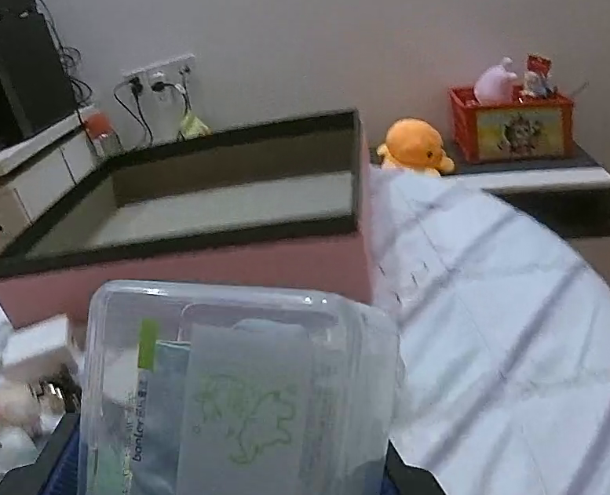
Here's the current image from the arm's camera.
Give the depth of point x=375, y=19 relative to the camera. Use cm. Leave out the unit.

126.5

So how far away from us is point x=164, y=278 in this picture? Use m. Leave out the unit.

0.287

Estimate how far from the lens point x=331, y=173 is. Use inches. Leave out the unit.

18.3

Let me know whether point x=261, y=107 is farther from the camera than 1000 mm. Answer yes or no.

Yes.

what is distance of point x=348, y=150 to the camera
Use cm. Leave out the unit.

45.8

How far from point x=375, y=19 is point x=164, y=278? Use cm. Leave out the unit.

122.3

